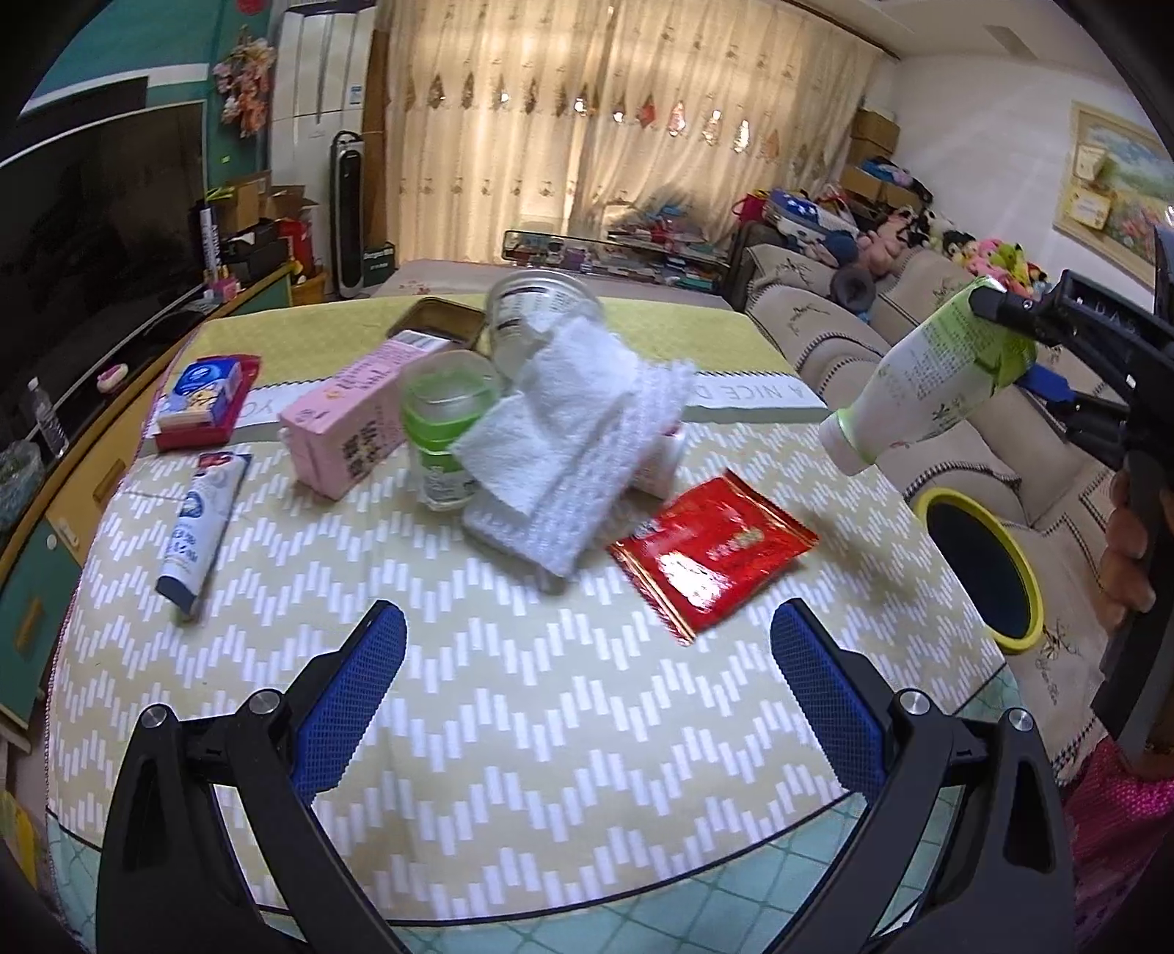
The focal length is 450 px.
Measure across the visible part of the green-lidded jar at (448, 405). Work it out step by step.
Physical size ≈ 8.6 cm
Opposite edges: (423, 503), (463, 351)
Apparent size = √((463 − 423)² + (503 − 351)²) = 157 px
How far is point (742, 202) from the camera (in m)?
2.261
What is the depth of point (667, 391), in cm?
24.7
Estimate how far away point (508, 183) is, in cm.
226.0
